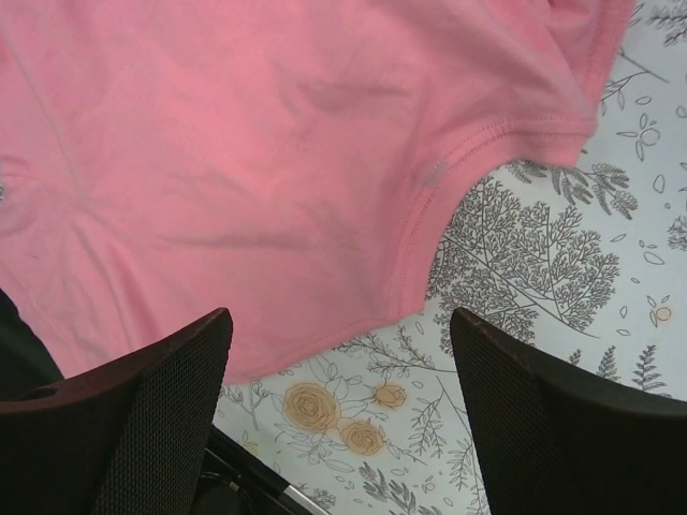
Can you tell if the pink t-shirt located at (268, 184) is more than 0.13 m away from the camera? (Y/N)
Y

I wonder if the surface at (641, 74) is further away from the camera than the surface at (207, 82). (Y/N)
N

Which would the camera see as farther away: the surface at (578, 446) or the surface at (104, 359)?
surface at (104, 359)

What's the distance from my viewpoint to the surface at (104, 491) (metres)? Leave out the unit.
0.072

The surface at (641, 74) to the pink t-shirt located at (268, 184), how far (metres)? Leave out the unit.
0.198

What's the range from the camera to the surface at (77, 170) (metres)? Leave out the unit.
0.273

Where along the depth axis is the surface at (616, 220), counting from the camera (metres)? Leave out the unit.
0.218

